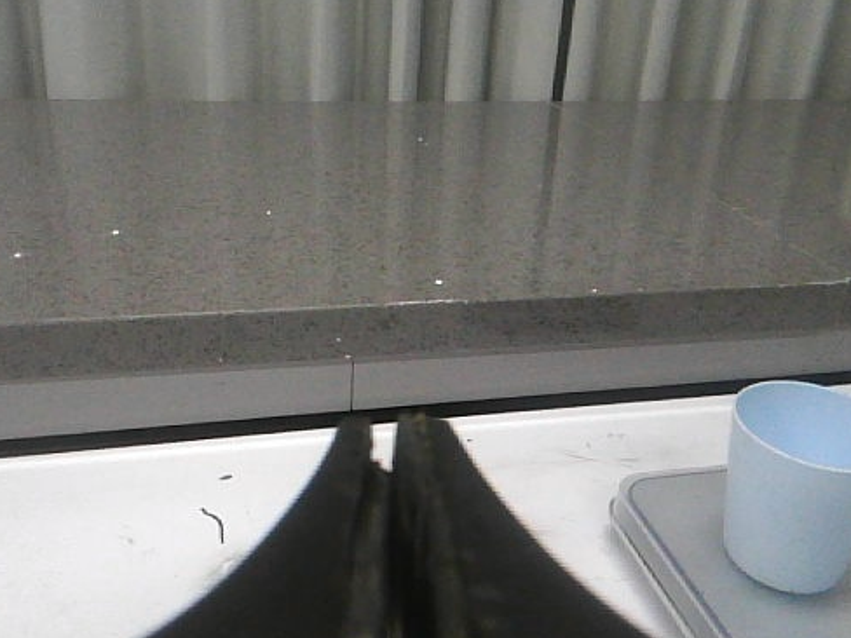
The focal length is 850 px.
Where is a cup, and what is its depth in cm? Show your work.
Location: (794, 529)
Endpoints: (747, 573), (838, 390)
Span in pixels = √((838 − 747)² + (573 − 390)²) = 204 px
Physical span ≈ 10.2 cm
Depth = focal length × physical span ÷ span in pixels = 850 × 10.2 ÷ 204 = 42.5 cm
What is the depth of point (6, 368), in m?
0.537
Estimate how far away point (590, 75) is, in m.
1.212
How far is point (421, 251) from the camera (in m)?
0.661
